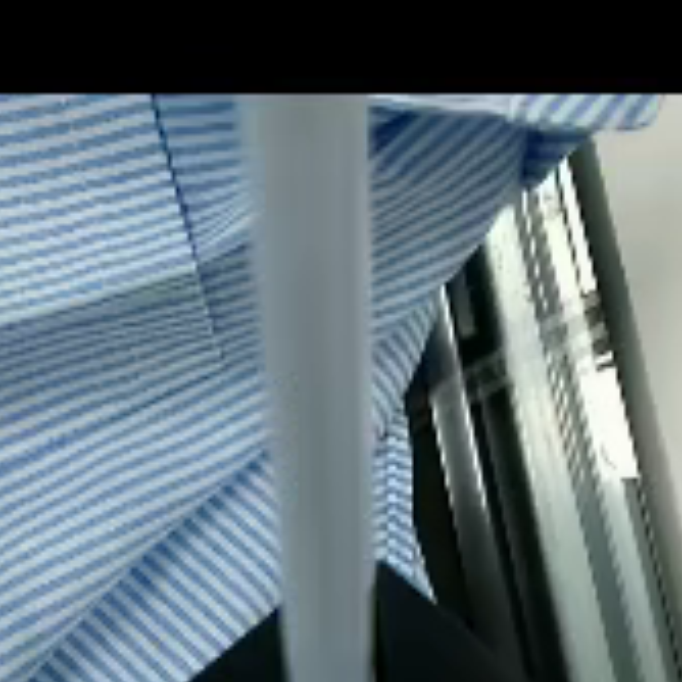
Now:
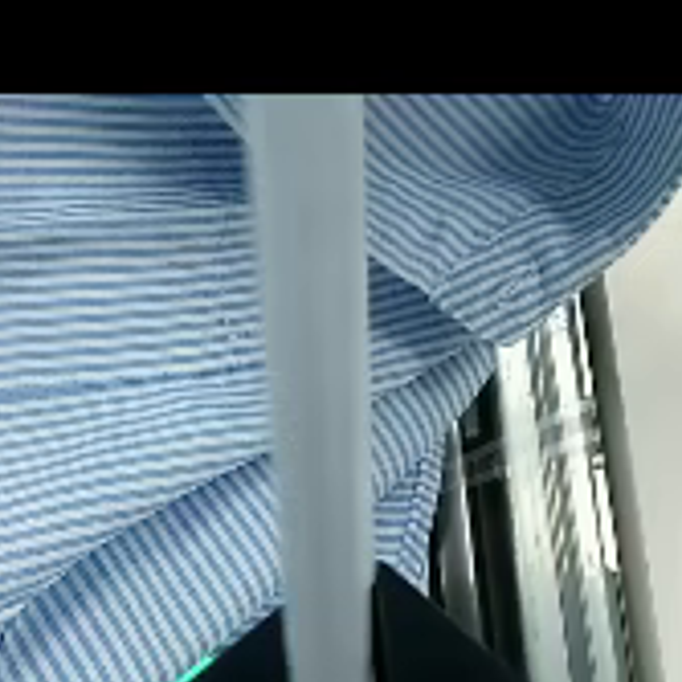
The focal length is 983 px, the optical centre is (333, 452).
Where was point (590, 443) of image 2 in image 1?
[597, 340]
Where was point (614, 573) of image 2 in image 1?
[634, 479]
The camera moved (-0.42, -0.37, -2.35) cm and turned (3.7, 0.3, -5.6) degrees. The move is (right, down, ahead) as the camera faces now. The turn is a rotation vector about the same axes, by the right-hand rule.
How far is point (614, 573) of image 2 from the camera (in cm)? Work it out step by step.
Match in image 1: (634, 479)
Lens distortion: small
Corrected for the turn = (634, 479) rotated by (-3.7, -0.3, 5.6) degrees = (623, 572)
Disparity in x = 623 − 614 = 9 px, too small to triangulate
Estimated depth ≈ 32.6 cm
